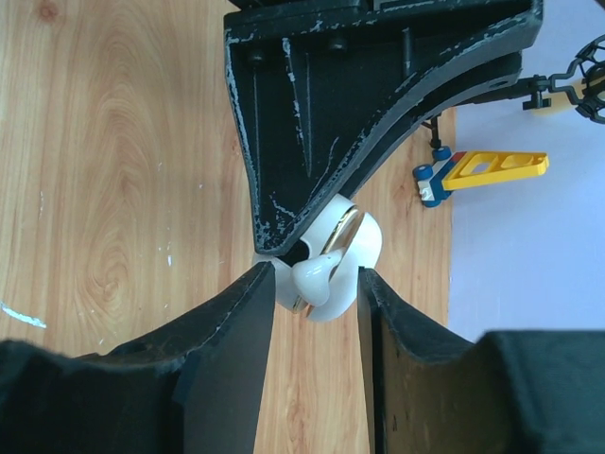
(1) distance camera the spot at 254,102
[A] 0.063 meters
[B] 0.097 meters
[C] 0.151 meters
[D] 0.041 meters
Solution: [C] 0.151 meters
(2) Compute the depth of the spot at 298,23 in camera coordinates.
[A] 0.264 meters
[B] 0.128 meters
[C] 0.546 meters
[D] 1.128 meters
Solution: [B] 0.128 meters
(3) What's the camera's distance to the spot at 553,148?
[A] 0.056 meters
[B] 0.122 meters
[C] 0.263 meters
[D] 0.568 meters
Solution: [D] 0.568 meters
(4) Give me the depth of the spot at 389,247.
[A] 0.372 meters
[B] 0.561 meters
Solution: [B] 0.561 meters
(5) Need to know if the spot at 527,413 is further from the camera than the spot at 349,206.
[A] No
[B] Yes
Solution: [A] No
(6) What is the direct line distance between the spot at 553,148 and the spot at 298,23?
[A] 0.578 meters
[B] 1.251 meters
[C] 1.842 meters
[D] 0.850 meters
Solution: [A] 0.578 meters
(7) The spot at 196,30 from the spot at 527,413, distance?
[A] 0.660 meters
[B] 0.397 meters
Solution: [B] 0.397 meters
